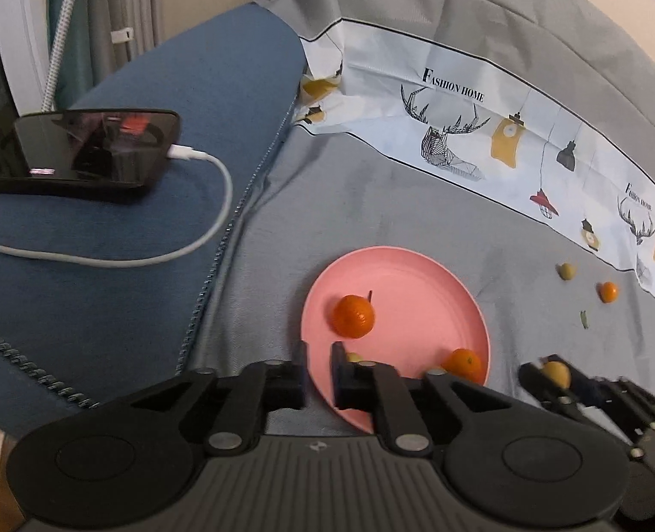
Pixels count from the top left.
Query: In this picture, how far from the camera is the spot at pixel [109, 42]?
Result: 421 mm
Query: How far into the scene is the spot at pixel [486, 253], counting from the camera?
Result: 410 mm
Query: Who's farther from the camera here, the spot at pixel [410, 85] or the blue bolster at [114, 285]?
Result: the spot at pixel [410, 85]
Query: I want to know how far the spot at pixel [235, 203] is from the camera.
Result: 301 mm
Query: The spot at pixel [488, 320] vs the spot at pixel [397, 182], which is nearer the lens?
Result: the spot at pixel [488, 320]
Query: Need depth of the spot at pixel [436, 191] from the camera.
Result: 456 mm
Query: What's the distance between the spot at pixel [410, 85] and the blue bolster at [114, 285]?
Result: 586 mm
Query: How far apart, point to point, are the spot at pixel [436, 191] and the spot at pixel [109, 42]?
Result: 716 mm
